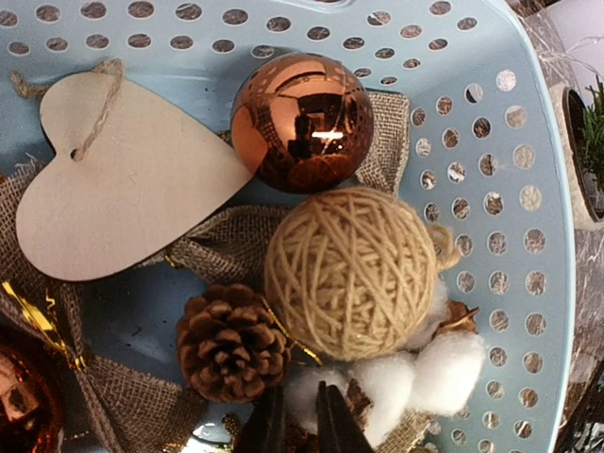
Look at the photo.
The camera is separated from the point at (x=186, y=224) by 0.093 m.
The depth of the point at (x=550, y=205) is 0.084 m.
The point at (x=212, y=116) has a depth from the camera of 0.114 m.
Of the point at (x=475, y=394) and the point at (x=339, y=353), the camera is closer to the point at (x=339, y=353).
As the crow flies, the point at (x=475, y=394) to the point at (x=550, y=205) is 0.082 m.
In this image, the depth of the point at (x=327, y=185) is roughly 0.102 m.
